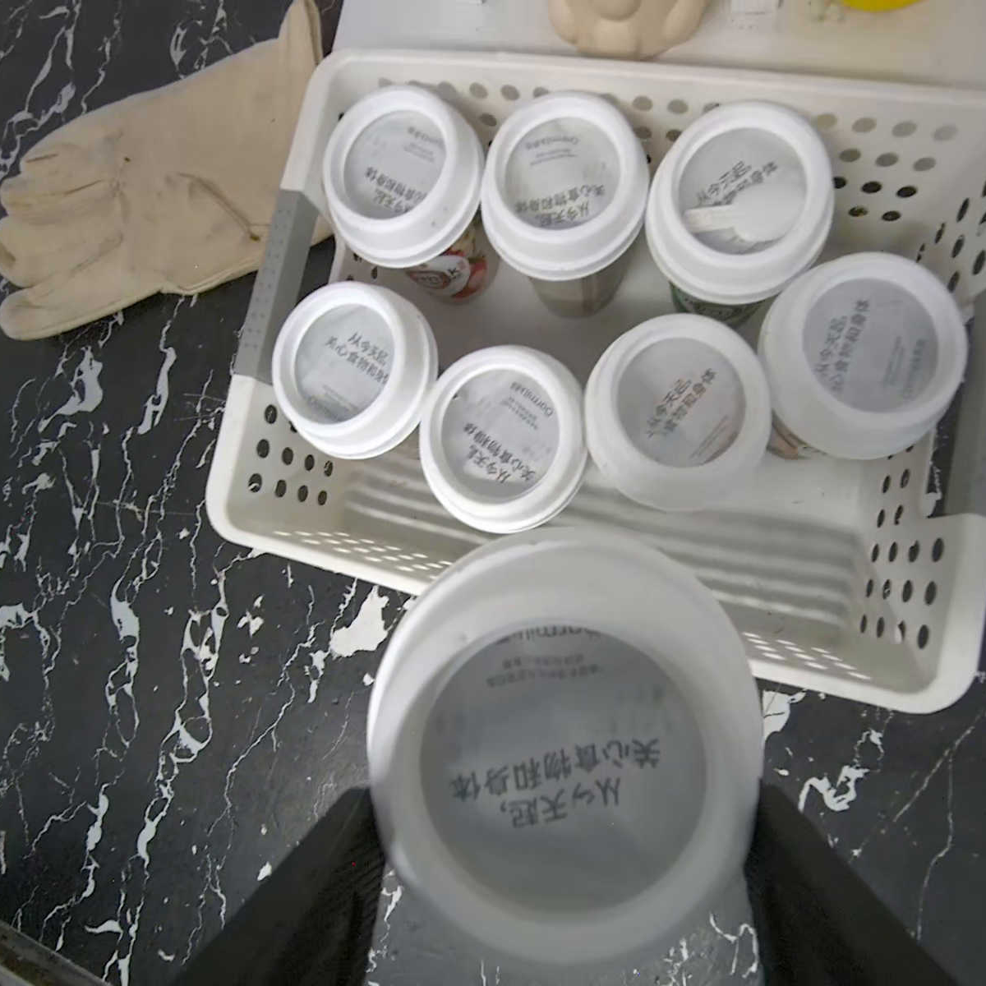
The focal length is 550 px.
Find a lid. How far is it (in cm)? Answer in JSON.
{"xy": [678, 384], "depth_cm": 21.8}
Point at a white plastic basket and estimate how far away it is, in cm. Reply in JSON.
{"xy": [847, 580], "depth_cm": 26.4}
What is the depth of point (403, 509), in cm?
30.3
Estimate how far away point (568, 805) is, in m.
0.088
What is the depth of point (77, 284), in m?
0.346
